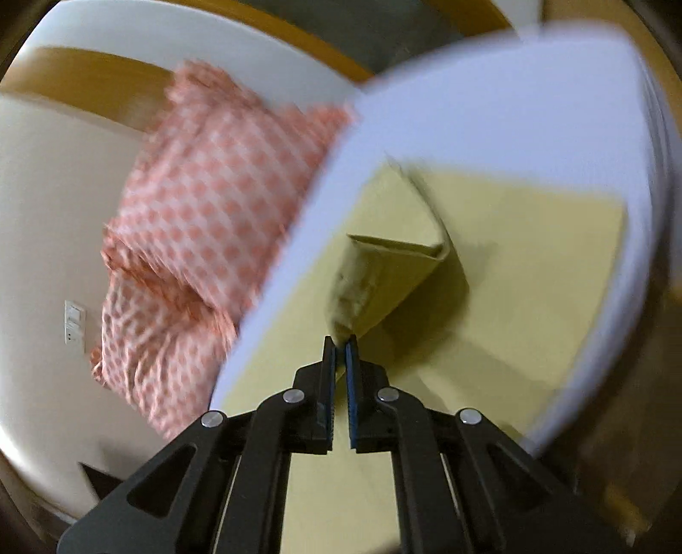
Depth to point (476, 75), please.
Approximately 6 inches.

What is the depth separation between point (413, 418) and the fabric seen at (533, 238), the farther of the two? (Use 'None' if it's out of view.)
Approximately 1 inch.

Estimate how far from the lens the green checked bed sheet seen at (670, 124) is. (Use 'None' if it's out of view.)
None

